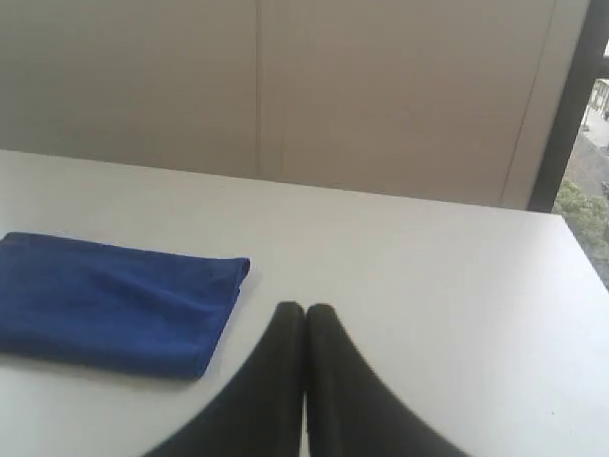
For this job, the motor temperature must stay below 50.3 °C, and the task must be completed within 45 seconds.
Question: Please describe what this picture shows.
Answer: A folded dark blue cloth lies on the left of a white surface in front of a beige panelled wall, with a dark gripper reaching in from the bottom and a glimpse of greenery at the right edge.

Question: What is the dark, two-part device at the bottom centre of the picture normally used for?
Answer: Grasping and holding objects

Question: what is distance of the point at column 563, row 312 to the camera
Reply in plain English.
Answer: The point at column 563, row 312 lies at roughly 0.527 metres from the camera.

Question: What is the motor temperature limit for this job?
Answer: 50.3 °C

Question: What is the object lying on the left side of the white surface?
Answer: A folded dark blue cloth

